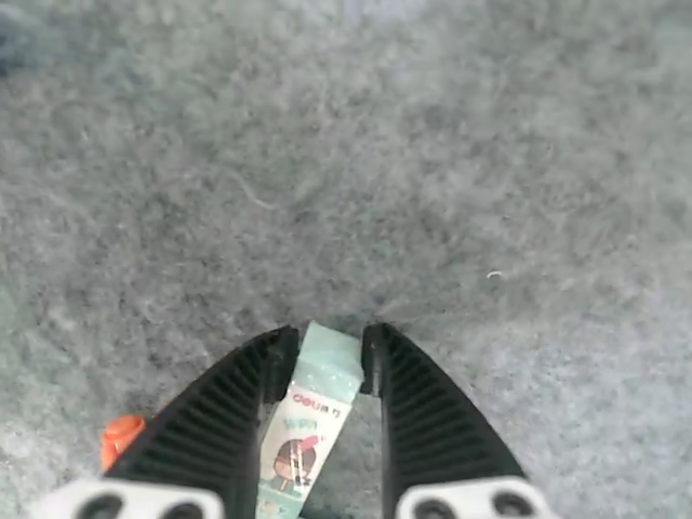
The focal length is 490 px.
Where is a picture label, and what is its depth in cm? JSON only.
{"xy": [315, 416], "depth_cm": 12.1}
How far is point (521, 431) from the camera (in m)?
0.128
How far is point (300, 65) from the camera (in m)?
0.114
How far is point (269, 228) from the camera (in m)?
0.125
